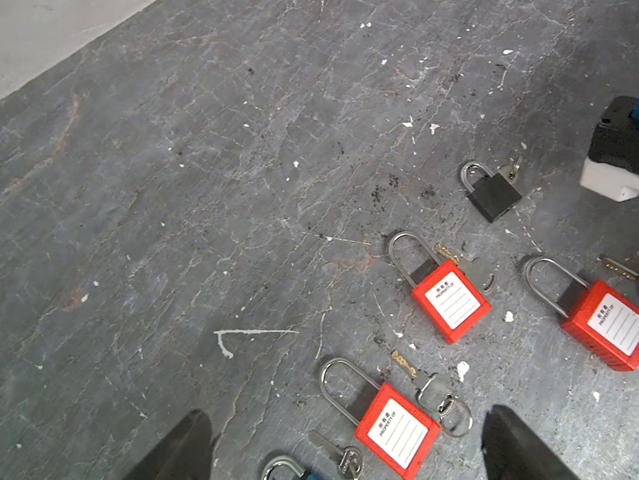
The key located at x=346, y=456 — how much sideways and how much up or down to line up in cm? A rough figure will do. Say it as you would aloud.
Right by zero centimetres and down by sixteen centimetres.
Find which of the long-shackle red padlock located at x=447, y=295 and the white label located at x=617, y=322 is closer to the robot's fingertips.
The long-shackle red padlock.
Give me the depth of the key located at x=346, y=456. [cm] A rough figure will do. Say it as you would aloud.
Twenty-six centimetres.
